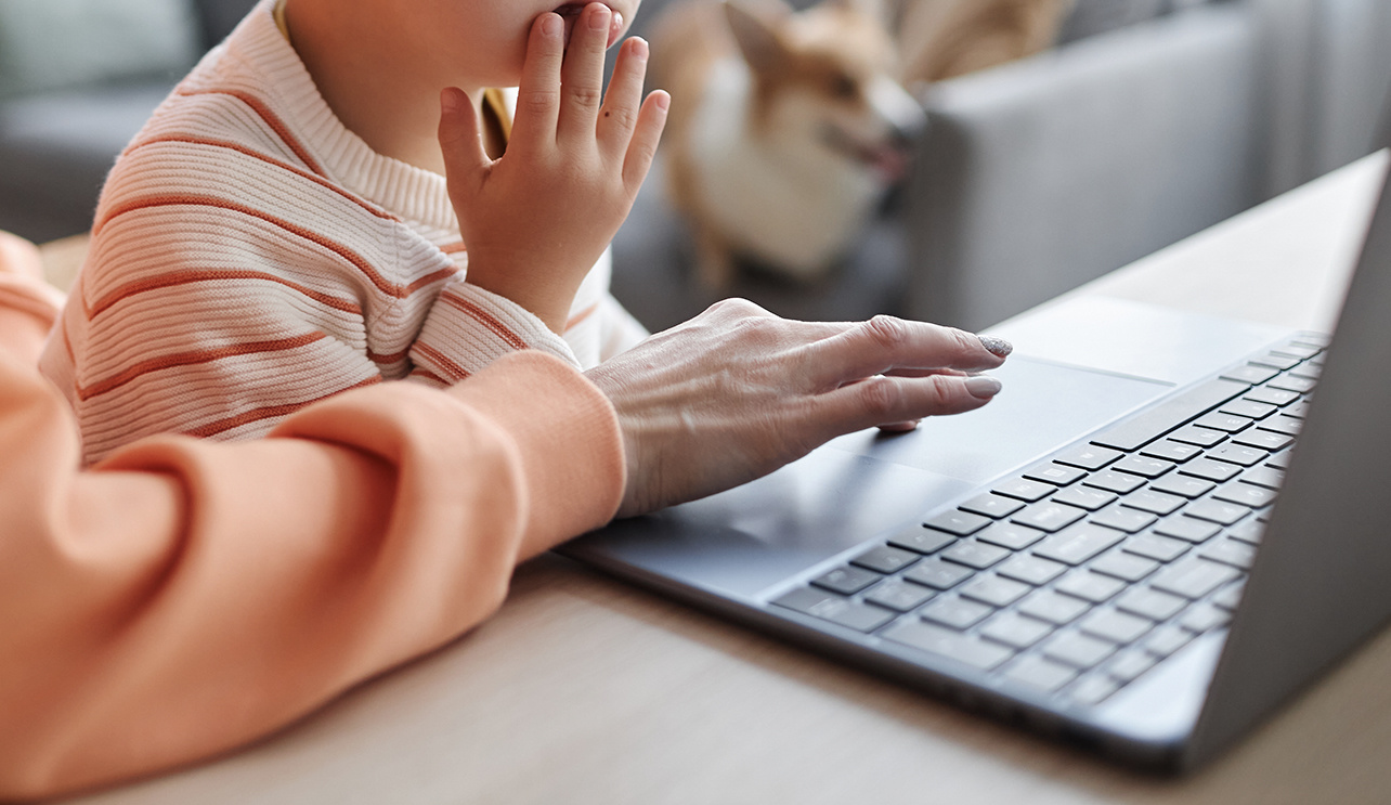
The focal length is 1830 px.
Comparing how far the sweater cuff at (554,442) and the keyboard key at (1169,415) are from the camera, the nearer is the sweater cuff.
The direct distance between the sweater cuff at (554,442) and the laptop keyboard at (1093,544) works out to 8.4 inches.
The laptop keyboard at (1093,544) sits 27.7 inches from the camera.
